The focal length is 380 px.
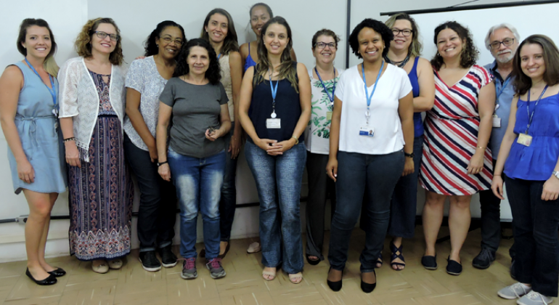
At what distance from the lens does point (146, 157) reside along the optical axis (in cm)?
246

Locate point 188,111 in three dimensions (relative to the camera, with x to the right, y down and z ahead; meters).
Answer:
(-0.54, -0.24, 2.25)

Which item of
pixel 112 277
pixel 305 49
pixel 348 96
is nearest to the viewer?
pixel 348 96

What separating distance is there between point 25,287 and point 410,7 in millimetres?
3628

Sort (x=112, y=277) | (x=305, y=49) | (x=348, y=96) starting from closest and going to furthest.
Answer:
(x=348, y=96), (x=112, y=277), (x=305, y=49)

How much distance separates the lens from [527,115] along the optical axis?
203 centimetres

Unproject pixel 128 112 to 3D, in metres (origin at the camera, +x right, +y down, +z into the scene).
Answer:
(-0.96, -0.26, 2.39)

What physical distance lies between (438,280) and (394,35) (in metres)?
1.61

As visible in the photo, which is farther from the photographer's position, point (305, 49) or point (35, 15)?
point (305, 49)

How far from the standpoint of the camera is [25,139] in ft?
7.39

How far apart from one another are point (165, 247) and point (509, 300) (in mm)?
2226

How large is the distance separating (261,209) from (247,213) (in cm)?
87

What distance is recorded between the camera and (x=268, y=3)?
119 inches

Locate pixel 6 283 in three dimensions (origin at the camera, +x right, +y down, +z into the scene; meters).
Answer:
(-1.73, 0.83, 2.38)

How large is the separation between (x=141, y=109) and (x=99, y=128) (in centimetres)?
27

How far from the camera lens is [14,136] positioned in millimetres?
2199

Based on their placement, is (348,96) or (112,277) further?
(112,277)

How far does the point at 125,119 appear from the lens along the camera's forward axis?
2.46m

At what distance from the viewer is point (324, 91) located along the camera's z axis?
244 centimetres

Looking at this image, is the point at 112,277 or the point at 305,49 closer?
the point at 112,277

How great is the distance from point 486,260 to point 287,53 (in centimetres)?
198

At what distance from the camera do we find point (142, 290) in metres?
2.31

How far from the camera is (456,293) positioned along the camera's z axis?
2.29m
